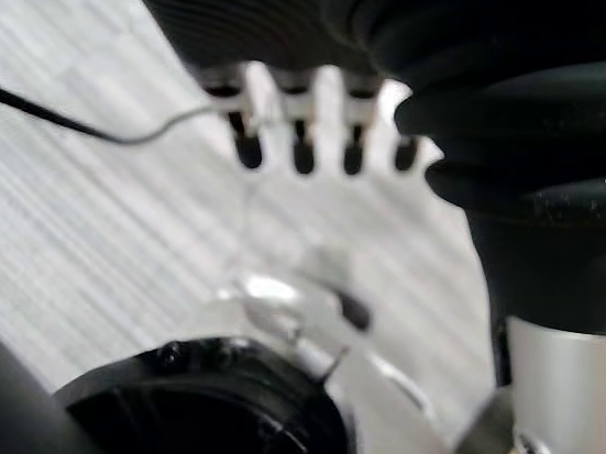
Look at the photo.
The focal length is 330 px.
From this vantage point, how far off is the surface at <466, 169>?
2.6 inches
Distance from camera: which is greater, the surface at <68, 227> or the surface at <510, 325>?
the surface at <68, 227>
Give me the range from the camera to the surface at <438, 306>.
23.8 inches
